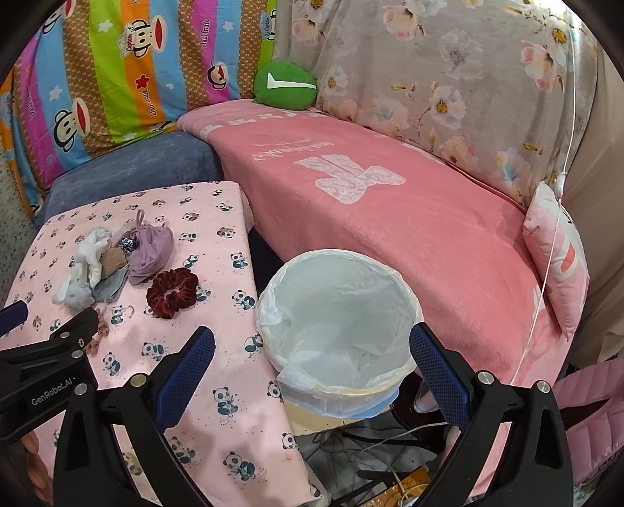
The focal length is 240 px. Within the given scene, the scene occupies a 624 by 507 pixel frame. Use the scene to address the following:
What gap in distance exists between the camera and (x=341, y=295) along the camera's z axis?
1.573ft

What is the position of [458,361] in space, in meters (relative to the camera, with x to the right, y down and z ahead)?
(0.057, 0.039, 0.077)

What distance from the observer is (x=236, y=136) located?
27.46 inches

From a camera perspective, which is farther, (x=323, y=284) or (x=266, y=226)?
(x=266, y=226)

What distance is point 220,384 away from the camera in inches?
9.80

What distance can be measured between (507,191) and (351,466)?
47.80 inches

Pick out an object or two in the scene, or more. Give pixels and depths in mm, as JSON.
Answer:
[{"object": "white-lined bin", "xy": [335, 312], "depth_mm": 508}]

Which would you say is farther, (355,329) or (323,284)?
(355,329)

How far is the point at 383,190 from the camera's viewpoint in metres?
0.551

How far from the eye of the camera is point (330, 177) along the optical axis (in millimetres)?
548

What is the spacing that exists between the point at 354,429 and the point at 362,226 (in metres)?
0.841

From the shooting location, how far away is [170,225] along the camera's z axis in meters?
0.425

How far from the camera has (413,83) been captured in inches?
27.77

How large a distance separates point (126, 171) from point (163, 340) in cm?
69.7

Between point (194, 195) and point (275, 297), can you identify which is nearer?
point (275, 297)

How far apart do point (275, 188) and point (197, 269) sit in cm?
28.4

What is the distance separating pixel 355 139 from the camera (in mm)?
821

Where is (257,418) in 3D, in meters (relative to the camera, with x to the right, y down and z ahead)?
(-0.063, 0.177, 0.228)
